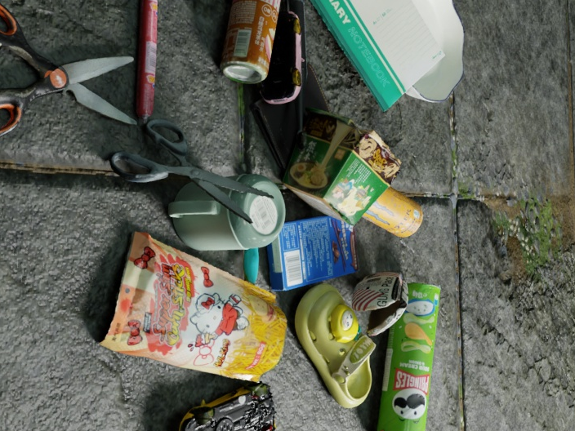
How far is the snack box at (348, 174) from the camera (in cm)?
96.5
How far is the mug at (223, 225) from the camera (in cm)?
82.3
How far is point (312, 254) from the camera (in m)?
0.98
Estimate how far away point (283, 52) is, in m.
0.92
